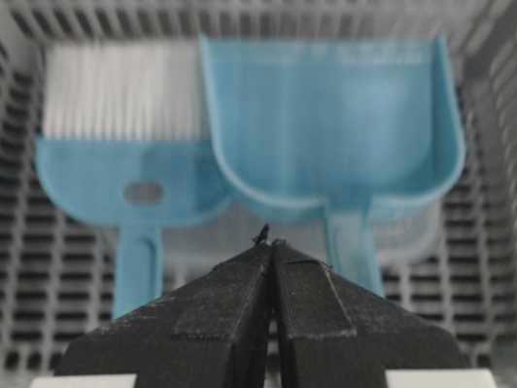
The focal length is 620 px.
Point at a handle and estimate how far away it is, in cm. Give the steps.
Position in the image: (138, 252)
Edge pixels: (116, 271), (162, 274)
Size in pixels = sqrt((162 - 116)^2 + (274 - 271)^2) = 46 px
Physical size: about 2.6 cm
Depth = focal length * physical size / size in pixels = 620 * 2.6 / 46 = 35.0 cm
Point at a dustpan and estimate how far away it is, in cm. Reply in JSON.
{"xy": [337, 131], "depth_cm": 39.4}
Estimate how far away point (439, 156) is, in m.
0.377
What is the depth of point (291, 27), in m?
0.451
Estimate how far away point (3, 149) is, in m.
0.448
